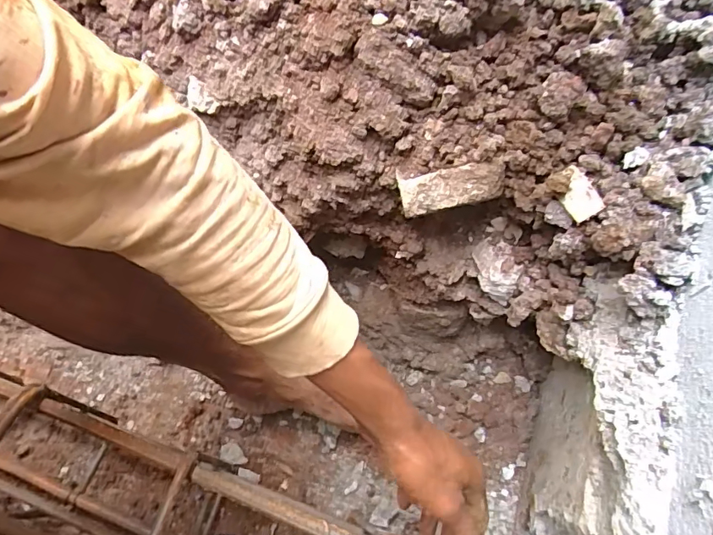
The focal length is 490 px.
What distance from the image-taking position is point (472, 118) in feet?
1.148

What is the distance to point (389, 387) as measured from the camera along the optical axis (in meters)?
0.338

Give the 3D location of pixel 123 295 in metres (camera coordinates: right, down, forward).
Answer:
(-0.166, 0.020, 0.351)

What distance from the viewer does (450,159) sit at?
0.350 metres

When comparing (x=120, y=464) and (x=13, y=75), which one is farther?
(x=120, y=464)

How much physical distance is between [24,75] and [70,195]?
0.066m

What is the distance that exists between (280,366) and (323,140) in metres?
0.162

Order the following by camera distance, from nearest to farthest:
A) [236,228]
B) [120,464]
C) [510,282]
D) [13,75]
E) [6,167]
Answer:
[13,75] < [6,167] < [236,228] < [510,282] < [120,464]

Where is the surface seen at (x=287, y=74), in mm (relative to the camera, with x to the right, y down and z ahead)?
(-50, -140, 356)

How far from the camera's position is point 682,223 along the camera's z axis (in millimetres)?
308

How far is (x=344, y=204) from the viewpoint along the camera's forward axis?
1.324 ft

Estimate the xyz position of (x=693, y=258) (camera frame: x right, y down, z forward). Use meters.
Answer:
(0.206, -0.005, 0.302)

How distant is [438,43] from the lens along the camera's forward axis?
13.44 inches

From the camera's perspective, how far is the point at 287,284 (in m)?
0.293

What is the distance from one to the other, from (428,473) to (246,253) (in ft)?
0.672

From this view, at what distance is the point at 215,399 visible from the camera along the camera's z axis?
0.658 m

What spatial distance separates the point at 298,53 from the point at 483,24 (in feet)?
0.426

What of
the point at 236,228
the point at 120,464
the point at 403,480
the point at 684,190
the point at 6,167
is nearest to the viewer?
the point at 6,167

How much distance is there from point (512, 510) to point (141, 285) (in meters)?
0.449

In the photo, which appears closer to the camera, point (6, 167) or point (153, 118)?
point (6, 167)

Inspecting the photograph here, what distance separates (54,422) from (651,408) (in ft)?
2.282

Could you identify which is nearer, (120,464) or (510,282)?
(510,282)

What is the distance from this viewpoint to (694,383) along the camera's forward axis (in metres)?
0.269
